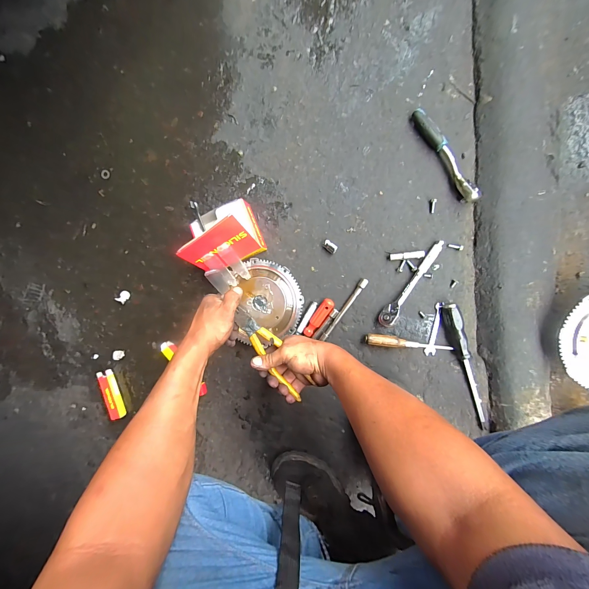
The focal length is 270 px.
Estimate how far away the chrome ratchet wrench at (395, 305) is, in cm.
53.8
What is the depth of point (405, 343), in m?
0.540
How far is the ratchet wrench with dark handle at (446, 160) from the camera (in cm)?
51.3
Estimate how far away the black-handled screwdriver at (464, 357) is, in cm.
53.2
